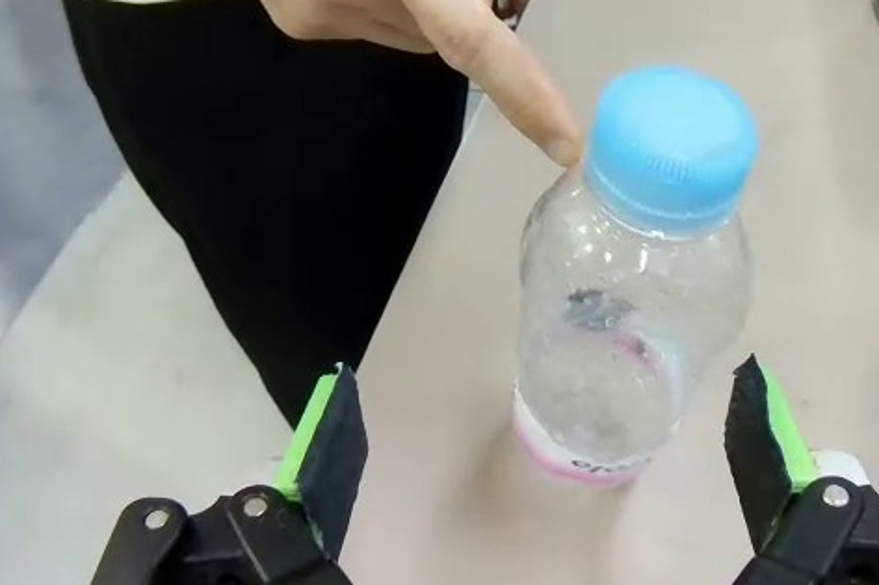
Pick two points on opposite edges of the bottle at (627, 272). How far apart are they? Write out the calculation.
True size ~ 5.3 cm
Endpoints: (521, 266), (751, 279)
Size in pixels = sqrt((751 - 521)**2 + (279 - 266)**2) = 230 px
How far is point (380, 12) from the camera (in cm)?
21.1
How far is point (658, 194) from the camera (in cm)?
11.6
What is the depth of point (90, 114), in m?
1.745
